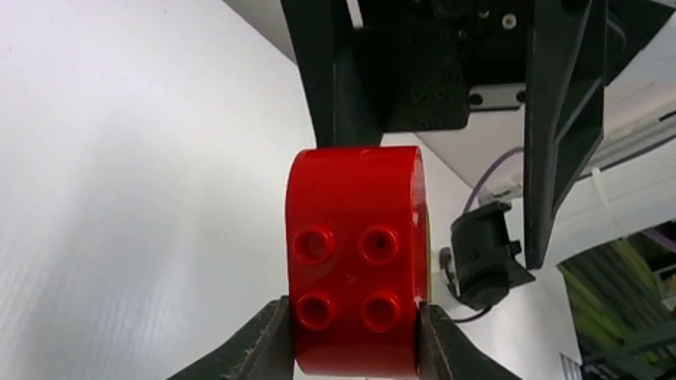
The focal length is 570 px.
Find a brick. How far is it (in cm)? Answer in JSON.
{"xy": [354, 259], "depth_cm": 13.5}
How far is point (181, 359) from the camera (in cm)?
39.9
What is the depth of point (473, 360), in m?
0.10
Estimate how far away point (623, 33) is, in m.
0.29
